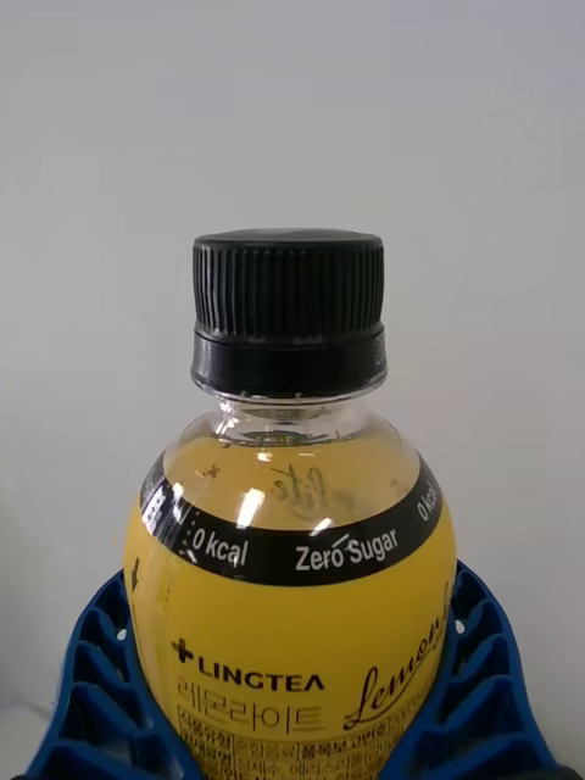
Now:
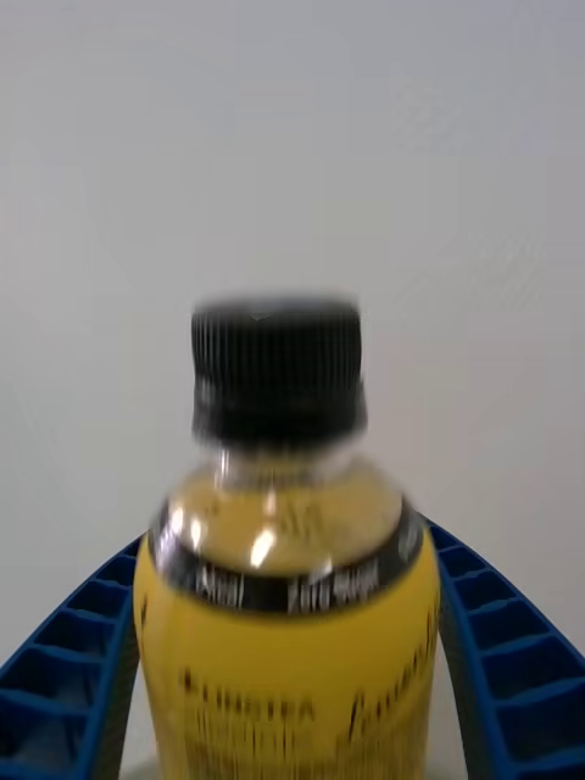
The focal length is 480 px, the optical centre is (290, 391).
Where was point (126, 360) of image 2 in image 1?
[176, 421]
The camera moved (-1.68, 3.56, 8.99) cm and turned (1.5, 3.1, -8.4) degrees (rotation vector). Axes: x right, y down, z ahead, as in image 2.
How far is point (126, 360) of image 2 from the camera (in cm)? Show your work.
Match in image 1: (176, 421)
Lens distortion: small
Corrected for the turn = (176, 421) rotated by (-1.5, -3.1, 8.4) degrees = (144, 415)
Shift in y = 415 - 360 = 55 px
Pixels from centre = 415 - 391 = 24 px
Depth = (focal length * move down - pixels from centre * move ahead) / shift = (480 * 3.56 - 24 * 8.99) / 55 = (1708.8 - 215.76) / 55 = 1493.04 / 55 = 27.1 cm
